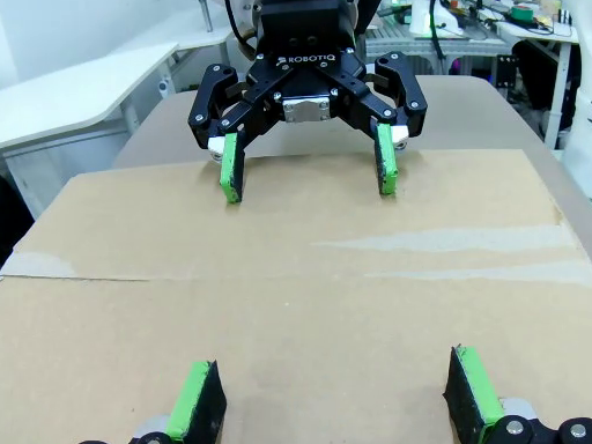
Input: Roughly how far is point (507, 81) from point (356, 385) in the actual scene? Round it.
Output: Approximately 164 cm
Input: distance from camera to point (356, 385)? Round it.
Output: Approximately 15 cm
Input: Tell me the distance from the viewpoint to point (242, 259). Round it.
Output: Approximately 21 cm
